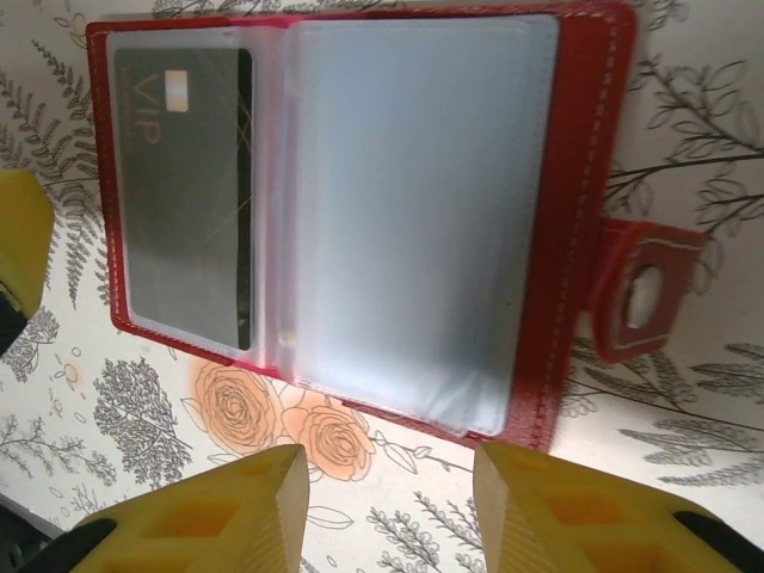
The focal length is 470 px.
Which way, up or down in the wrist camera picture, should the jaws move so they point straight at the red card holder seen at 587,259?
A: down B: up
B

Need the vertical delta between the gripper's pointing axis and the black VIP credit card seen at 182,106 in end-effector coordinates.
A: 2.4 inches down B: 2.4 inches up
B

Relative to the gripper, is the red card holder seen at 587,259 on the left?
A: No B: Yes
A

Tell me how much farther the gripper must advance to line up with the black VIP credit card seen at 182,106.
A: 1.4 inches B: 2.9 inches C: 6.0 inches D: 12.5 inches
B

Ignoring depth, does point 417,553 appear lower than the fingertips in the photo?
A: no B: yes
B

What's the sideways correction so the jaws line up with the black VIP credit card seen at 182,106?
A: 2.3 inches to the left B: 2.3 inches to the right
A

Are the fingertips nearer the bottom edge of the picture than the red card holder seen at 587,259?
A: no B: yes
B

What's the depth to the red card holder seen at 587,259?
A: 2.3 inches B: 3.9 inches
B

